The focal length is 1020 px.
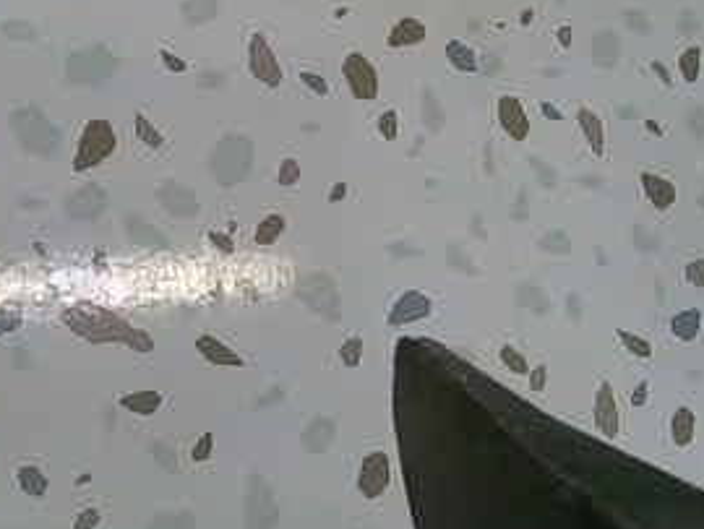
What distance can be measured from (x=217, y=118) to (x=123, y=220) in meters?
0.052

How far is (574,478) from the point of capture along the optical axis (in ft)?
0.318

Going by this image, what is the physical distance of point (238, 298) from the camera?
342 millimetres

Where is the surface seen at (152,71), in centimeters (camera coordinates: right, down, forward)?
(-6.8, -6.6, 34.0)

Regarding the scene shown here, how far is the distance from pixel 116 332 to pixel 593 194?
213 mm

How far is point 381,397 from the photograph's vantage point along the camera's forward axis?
0.363 metres

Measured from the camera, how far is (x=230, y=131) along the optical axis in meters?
0.351

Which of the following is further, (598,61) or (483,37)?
(598,61)

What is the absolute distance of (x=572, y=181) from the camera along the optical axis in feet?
1.407

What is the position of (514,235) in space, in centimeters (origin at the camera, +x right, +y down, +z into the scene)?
(6.1, -1.2, 40.8)

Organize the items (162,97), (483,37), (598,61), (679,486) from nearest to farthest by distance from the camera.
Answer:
(679,486) → (162,97) → (483,37) → (598,61)

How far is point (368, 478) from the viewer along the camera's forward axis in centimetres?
35.5

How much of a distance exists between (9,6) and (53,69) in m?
0.025

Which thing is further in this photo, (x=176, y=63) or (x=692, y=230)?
(x=692, y=230)

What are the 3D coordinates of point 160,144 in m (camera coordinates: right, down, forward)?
(-0.065, -0.040, 0.336)

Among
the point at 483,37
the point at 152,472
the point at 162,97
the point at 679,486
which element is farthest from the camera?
the point at 483,37

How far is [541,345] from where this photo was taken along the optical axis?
40.4 centimetres

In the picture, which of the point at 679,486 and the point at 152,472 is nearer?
the point at 679,486

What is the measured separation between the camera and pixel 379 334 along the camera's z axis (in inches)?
14.48

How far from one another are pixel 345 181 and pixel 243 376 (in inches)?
3.25

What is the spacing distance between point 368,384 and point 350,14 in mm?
139

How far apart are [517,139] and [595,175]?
0.040m

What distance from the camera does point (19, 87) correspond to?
0.314 metres
